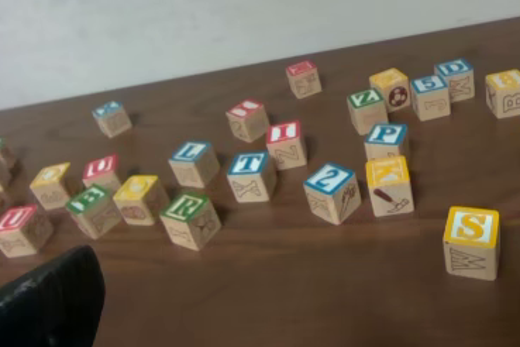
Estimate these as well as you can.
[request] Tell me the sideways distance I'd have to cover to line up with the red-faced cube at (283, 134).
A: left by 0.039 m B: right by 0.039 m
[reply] A
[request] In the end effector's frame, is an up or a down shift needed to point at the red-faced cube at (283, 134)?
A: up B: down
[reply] B
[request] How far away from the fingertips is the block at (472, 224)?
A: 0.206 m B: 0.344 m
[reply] A
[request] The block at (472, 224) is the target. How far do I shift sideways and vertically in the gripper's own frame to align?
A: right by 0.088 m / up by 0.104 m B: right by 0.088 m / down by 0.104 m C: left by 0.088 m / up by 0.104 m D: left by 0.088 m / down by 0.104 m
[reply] B
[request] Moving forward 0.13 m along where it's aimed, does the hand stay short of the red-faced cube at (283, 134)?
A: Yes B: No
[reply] A
